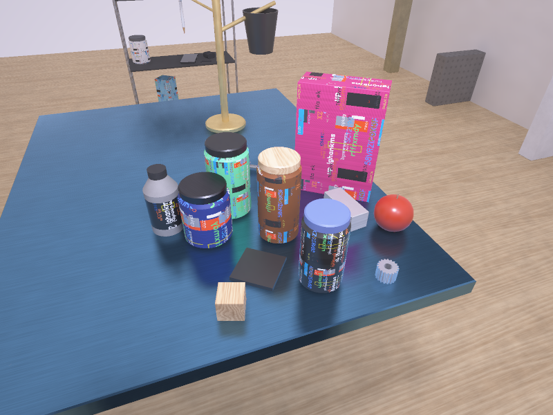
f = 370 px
The surface at (x=311, y=240) to the tile at (x=258, y=269), how far?
a) 54.1 centimetres
b) 6.0 centimetres
c) 26.0 centimetres
d) 12.5 centimetres
Answer: d
In this picture, how far from the camera is the jar at (x=231, y=167)?
a) 61.5 centimetres
b) 41.3 centimetres
Answer: a
Find the distance between the tile at (x=258, y=269) and the camera.
a) 121.7 centimetres
b) 57.6 centimetres
c) 27.3 centimetres
Answer: b
what depth is the surface at (x=390, y=222) at
a) 62.7 centimetres
b) 39.7 centimetres
Answer: a
quick check: the surface at (x=311, y=240) or the surface at (x=433, y=170) closer to cam?
a) the surface at (x=433, y=170)
b) the surface at (x=311, y=240)
Answer: b
If you measured straight from the jar at (x=231, y=167) to the surface at (x=144, y=207) with a ruler, what would you get?
a) 21.5 centimetres
b) 12.7 centimetres
Answer: a
Say whether the surface at (x=144, y=207) sits closer to the lens than the surface at (x=262, y=283) does.
a) Yes
b) No
Answer: b
Tell me the distance from the viewpoint to the surface at (x=247, y=272).
a) 14.5 centimetres
b) 57.0 centimetres
c) 113.2 centimetres
d) 28.7 centimetres
Answer: b
